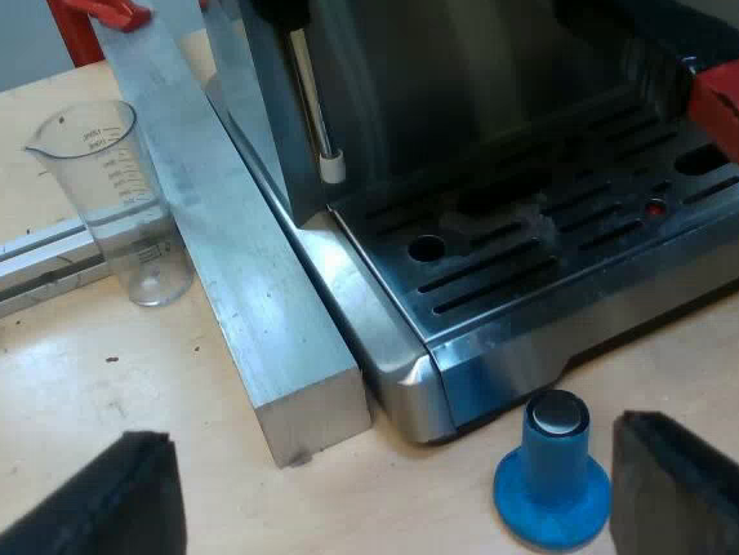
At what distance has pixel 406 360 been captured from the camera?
348 millimetres

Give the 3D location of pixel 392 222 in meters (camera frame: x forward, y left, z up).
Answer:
(0.412, -0.012, 0.029)

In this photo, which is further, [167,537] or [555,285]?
[555,285]

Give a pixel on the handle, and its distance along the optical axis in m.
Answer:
[650, 41], 0.239 m

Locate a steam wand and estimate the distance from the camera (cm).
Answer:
(312, 100), 37.9 cm

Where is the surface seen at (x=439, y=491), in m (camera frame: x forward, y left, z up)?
(0.361, -0.032, -0.099)

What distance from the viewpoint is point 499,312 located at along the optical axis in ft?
1.177

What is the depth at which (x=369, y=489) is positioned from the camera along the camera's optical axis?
36.6 centimetres

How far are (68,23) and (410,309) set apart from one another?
0.439 metres

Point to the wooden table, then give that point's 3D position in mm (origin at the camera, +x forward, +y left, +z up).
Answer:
(57,377), at (443, 176, -56)

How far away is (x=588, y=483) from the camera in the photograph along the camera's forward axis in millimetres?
337

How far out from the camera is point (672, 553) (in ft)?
0.317

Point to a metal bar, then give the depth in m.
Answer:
(231, 260), 0.415 m

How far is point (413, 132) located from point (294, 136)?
0.217 ft

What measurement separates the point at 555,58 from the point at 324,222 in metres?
0.154

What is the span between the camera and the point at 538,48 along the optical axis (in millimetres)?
423

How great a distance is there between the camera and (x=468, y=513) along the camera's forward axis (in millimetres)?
351

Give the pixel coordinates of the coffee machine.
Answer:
(470,54)

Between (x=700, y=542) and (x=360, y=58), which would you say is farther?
(x=360, y=58)

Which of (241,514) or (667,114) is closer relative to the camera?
(667,114)

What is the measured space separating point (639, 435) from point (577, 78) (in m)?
0.377

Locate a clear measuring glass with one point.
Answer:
(115, 196)

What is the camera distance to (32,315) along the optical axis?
48.1 centimetres
